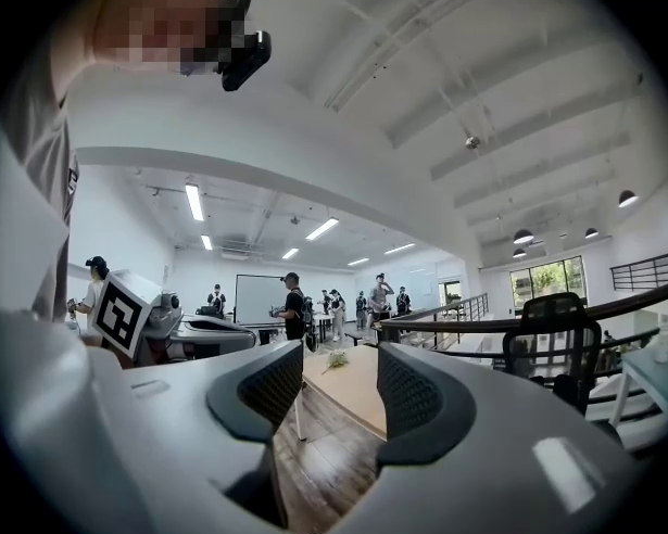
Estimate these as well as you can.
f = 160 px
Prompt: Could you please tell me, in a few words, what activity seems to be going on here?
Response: People seemingly testing gripper devices

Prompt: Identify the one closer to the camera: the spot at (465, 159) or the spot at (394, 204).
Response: the spot at (394, 204)

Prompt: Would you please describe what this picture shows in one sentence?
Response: A wide-angle view past two dark gripper jaws shows a bright white room with several people standing around, a wooden table, a black mesh chair and hanging lamps.

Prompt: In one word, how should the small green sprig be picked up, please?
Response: Gently

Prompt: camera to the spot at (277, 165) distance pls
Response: 1.14 m

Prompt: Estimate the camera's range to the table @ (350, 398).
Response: 0.70 m

